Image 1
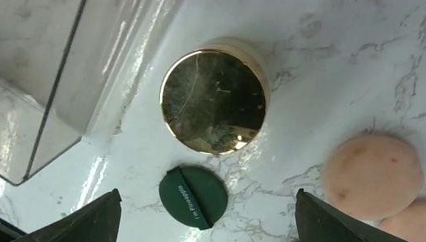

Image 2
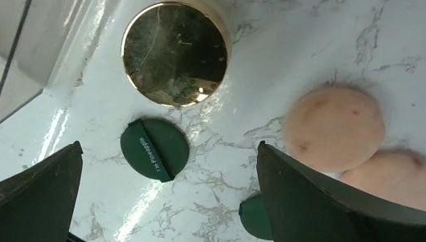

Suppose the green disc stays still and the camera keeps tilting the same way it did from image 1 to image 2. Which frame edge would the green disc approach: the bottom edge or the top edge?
The top edge.

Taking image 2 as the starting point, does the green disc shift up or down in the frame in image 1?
Down.

